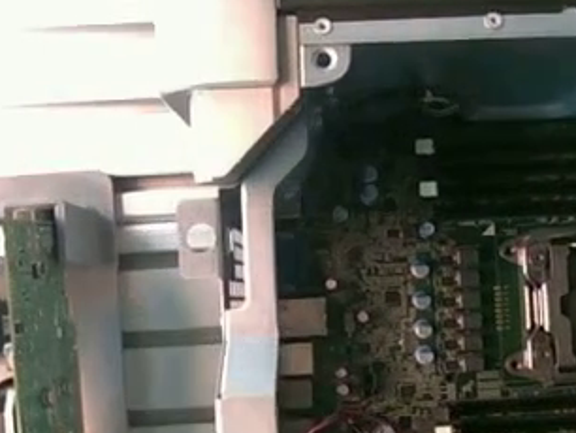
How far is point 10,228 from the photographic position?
314 mm

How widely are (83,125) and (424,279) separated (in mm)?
193

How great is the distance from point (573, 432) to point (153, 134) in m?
0.259

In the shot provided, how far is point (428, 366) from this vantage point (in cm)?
35.0

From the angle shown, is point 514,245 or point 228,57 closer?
point 228,57

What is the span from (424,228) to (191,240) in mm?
155

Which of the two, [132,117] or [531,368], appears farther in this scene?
[132,117]

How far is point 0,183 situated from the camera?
1.303 ft

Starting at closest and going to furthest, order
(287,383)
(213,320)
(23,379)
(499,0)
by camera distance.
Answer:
(499,0) → (23,379) → (287,383) → (213,320)

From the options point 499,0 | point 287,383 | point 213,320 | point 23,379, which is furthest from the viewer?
point 213,320

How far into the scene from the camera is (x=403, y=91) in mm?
306

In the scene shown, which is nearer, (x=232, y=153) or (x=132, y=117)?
(x=232, y=153)

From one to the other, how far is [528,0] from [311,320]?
168 millimetres

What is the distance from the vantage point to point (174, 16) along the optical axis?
0.227m

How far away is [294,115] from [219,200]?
0.035 metres

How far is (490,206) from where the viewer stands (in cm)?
35.5

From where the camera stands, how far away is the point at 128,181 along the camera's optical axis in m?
0.396

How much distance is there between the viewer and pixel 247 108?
8.75 inches

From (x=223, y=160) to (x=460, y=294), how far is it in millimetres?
170

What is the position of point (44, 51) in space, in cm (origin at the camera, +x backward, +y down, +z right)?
(-40.9, -8.5, -12.5)

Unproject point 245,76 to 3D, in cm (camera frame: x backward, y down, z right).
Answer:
(-22.1, -4.0, -1.2)

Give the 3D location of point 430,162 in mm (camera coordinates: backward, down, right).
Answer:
(-350, -25, 68)

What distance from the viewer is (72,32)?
1.341ft
